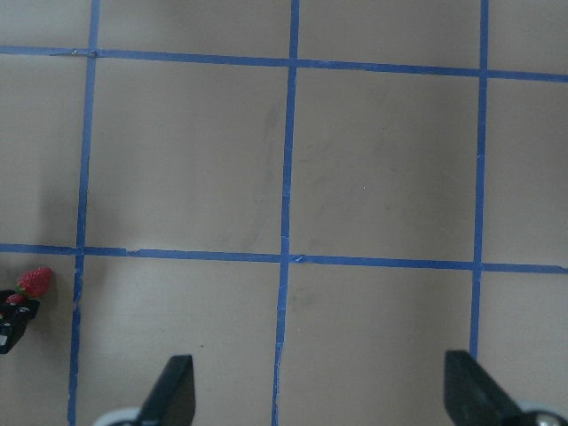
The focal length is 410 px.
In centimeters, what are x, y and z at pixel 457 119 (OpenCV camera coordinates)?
(21.0, -11.6, 50.4)

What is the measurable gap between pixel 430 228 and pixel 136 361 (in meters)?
0.389

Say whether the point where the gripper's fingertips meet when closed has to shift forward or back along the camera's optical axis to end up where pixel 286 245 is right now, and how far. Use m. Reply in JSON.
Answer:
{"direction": "forward", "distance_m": 0.336}

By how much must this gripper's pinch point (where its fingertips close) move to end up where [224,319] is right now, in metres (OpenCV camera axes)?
(-0.086, 0.069, 0.334)

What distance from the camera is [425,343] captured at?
1.642ft

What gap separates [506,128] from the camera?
0.505m

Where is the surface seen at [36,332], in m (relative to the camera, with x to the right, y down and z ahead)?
(-0.295, 0.140, 0.487)

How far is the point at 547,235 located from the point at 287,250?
0.320 metres

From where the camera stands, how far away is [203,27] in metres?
0.496

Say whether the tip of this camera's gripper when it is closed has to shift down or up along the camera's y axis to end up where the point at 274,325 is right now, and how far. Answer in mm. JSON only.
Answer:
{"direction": "down", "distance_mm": 76}

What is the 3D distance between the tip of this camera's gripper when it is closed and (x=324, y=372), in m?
0.363

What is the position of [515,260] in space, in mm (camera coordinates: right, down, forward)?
(282, 57, 504)

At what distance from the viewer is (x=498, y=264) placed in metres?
0.504

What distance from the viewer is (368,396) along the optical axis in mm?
498

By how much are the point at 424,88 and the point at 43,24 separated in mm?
465

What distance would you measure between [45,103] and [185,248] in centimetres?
24.0

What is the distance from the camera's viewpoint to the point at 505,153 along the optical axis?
19.88 inches

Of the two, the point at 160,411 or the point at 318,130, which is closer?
the point at 160,411

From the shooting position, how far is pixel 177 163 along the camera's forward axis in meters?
0.494

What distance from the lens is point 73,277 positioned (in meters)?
0.489

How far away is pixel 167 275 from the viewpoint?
1.616ft

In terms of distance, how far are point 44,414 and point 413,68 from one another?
606mm

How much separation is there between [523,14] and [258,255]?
44.1cm

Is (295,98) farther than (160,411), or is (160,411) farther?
(295,98)

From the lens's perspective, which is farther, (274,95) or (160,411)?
(274,95)
